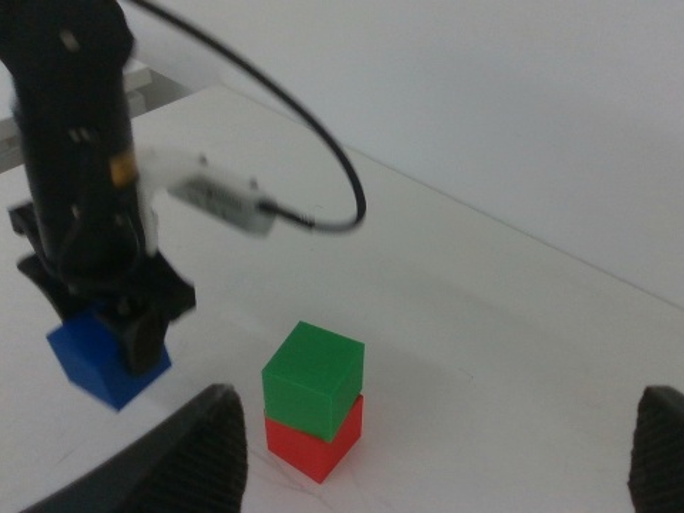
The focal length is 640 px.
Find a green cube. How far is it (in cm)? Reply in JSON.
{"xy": [315, 368], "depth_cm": 42.0}
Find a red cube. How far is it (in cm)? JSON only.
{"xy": [312, 455], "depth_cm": 45.4}
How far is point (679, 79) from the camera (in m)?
0.529
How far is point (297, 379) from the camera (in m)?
0.412
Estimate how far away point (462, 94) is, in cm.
66.9
